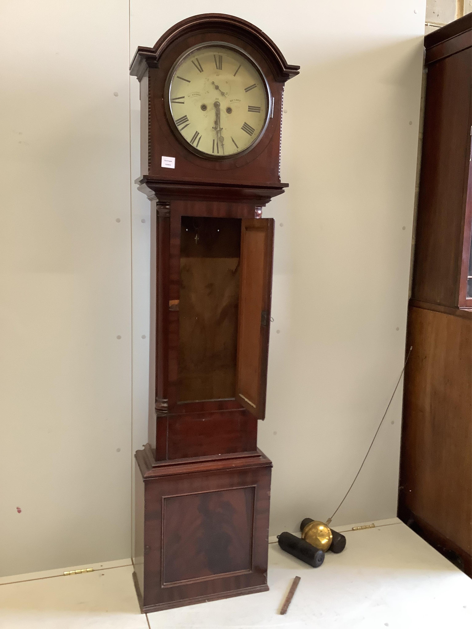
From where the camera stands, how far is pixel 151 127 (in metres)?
1.61

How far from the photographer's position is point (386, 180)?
229 centimetres

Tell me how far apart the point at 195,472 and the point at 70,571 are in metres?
0.66

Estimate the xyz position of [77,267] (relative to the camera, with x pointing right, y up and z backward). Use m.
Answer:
(-0.55, 0.16, -1.95)

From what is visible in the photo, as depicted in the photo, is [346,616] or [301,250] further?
[301,250]

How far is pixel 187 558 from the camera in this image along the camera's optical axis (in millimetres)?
1888

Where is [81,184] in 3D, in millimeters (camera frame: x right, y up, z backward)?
(-534, 447, -1913)

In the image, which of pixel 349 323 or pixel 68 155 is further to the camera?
pixel 349 323

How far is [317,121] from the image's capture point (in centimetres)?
216

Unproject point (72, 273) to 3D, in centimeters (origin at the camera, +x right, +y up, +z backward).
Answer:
(-57, 14, -194)

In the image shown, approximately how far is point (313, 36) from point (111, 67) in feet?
2.56

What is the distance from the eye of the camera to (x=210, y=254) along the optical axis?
1871 millimetres

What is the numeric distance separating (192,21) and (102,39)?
0.46 meters

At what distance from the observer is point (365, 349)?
2359 mm

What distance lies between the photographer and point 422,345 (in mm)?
2371

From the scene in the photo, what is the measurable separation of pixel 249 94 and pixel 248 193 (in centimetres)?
29

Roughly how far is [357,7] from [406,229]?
0.89 metres

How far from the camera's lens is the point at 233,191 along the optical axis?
1.71m

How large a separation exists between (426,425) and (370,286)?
2.10ft

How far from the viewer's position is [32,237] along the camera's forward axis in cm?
189
